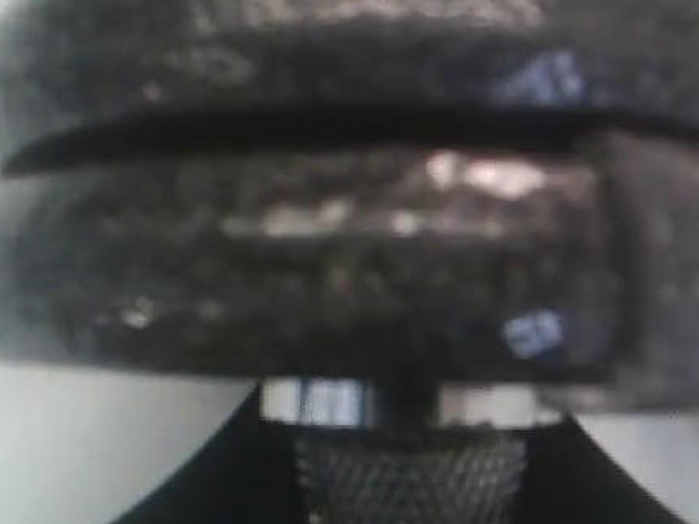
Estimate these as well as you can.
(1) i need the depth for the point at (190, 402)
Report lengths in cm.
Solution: 13.6cm.
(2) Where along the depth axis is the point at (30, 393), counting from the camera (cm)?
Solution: 13.5cm.
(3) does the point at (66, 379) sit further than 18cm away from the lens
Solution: No.
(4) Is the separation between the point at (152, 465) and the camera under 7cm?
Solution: No.
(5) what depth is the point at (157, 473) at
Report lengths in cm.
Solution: 13.3cm.
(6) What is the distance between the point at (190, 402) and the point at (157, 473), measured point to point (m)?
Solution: 0.012m.
